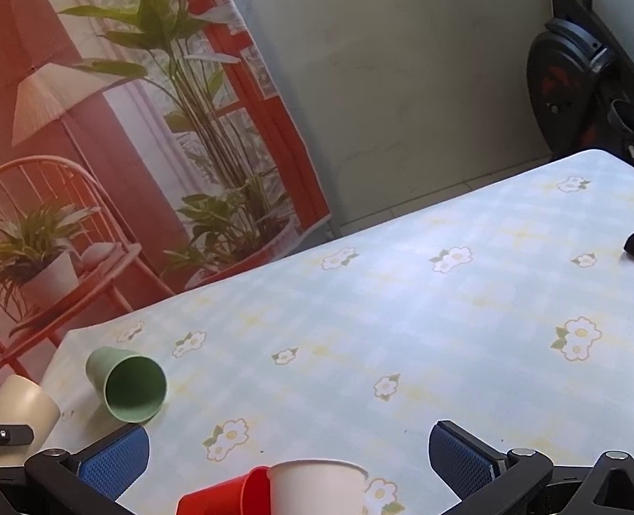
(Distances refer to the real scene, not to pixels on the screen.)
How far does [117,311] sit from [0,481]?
0.948 metres

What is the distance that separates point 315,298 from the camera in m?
0.451

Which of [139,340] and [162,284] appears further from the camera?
[162,284]

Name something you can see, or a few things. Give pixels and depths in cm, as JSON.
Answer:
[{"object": "red cup", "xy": [217, 510], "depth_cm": 22.0}, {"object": "table", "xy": [454, 336], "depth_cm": 34.0}, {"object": "white cup", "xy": [318, 500], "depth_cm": 21.0}, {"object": "exercise bike", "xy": [596, 88], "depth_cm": 83.5}]

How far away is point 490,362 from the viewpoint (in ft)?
0.998

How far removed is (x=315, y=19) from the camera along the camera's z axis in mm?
1145

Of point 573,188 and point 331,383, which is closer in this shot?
point 331,383

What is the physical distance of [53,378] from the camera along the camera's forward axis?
0.532 m

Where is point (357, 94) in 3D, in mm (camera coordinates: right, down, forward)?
(129, -515, 1283)

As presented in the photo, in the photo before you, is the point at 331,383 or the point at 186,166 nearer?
the point at 331,383

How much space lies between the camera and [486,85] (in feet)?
4.209

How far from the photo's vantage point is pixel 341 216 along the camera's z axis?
4.838 feet

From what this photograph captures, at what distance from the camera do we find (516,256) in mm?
387

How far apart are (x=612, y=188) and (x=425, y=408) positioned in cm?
35.1

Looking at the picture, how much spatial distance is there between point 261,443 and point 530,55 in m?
1.310

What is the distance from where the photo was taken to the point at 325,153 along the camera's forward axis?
4.500ft

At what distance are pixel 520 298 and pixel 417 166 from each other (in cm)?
115.2

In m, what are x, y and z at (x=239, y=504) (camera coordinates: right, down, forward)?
(-0.043, 0.140, 0.214)
